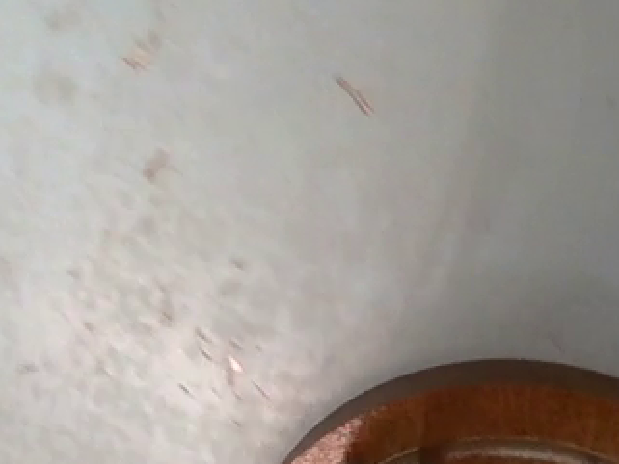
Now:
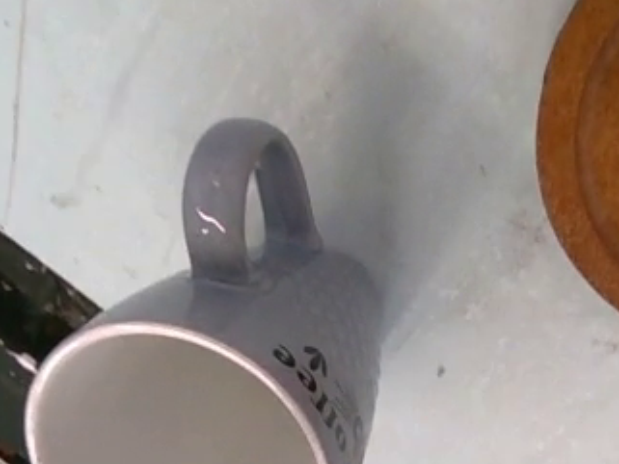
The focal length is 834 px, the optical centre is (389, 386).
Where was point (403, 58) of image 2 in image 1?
out of view
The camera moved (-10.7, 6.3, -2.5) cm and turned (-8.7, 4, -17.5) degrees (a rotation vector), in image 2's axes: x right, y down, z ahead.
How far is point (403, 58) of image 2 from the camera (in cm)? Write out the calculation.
In image 1: out of view, so can't triangulate
Estimated depth ≈ 20.6 cm
